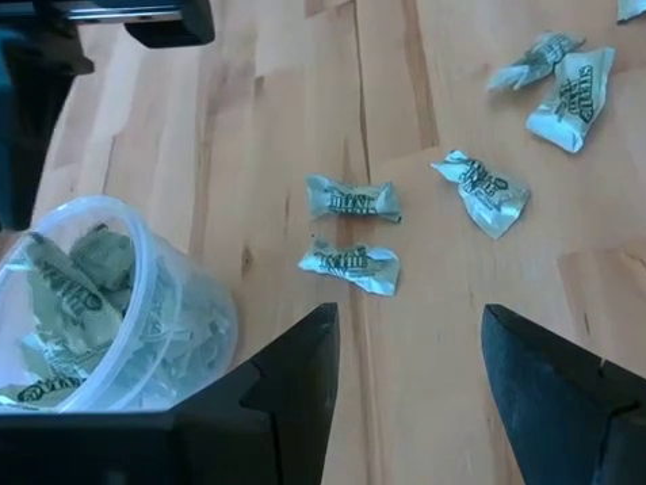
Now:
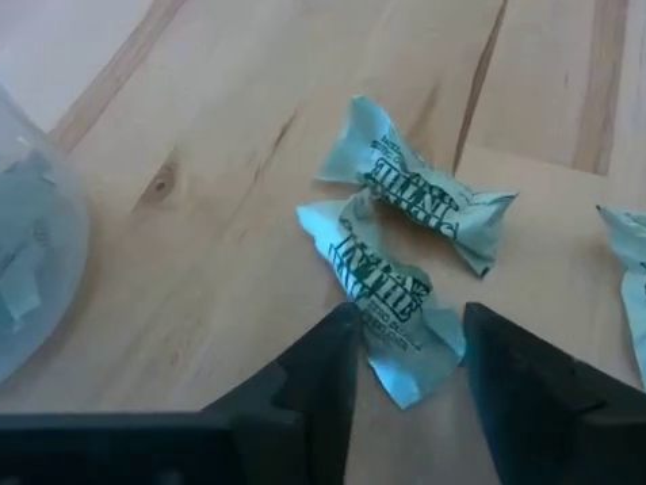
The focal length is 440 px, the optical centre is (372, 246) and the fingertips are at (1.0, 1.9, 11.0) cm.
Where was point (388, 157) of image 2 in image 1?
[333, 193]
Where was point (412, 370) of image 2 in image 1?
[384, 279]
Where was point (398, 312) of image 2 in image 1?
[361, 265]
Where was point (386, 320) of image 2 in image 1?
[358, 272]
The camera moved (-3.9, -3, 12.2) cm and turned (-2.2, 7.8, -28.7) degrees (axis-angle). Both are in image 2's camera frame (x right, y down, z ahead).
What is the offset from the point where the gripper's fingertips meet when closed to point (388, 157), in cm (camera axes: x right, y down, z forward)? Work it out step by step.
In image 1: (333, 193)
Lens distortion: small
With the camera's turn undone = (333, 193) rotated by (2.2, -7.8, 28.7) degrees = (309, 148)
Disparity in x = 309 - 388 = -79 px
Pixels from centre = 309 - 372 = -63 px
Depth = (focal length * move right - pixels from centre * move ahead) / disparity = (440 * (-3.9) - (-63) * 12.2) / (-79) = (-1716 - (-768.6)) / (-79) = -947.4 / (-79) = 12.0 cm
Right of the camera = (x - centre x) * depth / focal length = (388 - 372) * 12.0 / 440 = 0.4 cm
Down from the camera = (y - centre y) * depth / focal length = (157 - 246) * 12.0 / 440 = -2.4 cm
From the fingertips = (right, down, depth) - fingertips = (0.4, -2.4, 12.0) - (1.0, 1.9, 11.0) = (-0.6, -4.3, 1.0) cm
Between the fingers? no
